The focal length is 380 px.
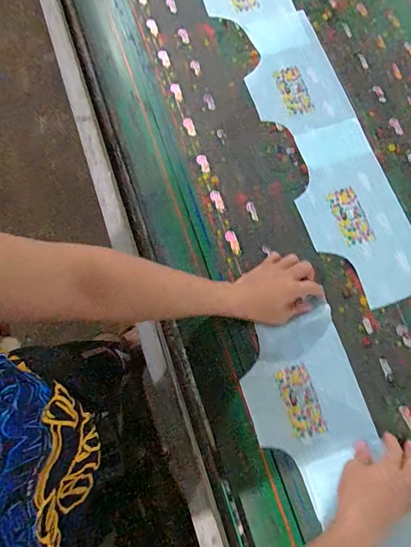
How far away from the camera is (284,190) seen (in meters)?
0.648

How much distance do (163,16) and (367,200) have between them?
0.526 metres

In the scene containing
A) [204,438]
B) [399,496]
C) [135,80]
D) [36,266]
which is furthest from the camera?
[135,80]

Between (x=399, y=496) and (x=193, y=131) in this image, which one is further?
(x=193, y=131)

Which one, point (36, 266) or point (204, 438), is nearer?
point (36, 266)

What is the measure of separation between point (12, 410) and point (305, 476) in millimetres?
403

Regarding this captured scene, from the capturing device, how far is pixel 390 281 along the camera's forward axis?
60.7 centimetres

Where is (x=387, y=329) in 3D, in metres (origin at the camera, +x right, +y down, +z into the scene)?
(0.283, 0.089, 0.590)

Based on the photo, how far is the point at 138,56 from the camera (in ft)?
2.341

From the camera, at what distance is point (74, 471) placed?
0.429 m

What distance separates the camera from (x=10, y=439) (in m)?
0.318

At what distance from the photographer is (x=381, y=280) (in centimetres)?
60.8

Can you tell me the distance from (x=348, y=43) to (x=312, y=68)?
101mm

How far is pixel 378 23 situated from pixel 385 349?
639 millimetres

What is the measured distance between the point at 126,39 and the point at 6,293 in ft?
1.890

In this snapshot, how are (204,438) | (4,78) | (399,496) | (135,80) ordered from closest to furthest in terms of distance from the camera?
1. (399,496)
2. (204,438)
3. (135,80)
4. (4,78)

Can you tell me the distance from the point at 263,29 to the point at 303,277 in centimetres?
50.5

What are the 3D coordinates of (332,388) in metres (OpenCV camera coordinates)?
(0.191, 0.174, 0.569)

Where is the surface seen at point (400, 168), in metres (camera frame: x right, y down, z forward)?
(0.343, -0.184, 0.668)

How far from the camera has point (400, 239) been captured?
627 mm

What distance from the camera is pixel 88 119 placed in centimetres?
69.3

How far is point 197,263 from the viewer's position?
0.638 metres

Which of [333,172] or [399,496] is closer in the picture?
[399,496]
